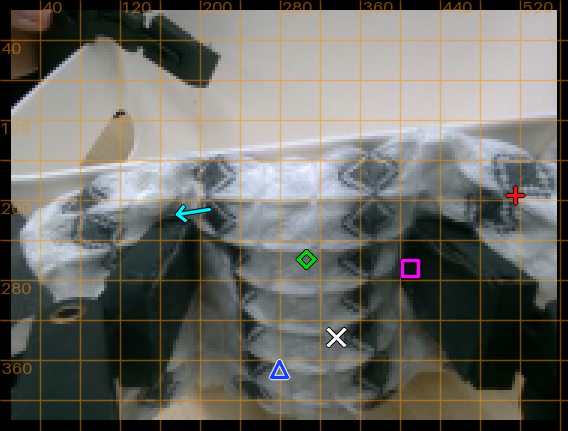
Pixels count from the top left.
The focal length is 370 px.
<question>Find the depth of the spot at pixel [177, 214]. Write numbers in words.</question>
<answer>nine centimetres</answer>
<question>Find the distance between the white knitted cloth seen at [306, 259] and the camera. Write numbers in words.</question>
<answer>eight centimetres</answer>
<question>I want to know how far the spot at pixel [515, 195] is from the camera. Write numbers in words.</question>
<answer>eight centimetres</answer>
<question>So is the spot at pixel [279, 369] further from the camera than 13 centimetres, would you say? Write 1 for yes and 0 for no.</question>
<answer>0</answer>
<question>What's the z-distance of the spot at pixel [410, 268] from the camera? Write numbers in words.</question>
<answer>nine centimetres</answer>
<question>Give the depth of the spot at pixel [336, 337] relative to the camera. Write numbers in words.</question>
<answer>nine centimetres</answer>
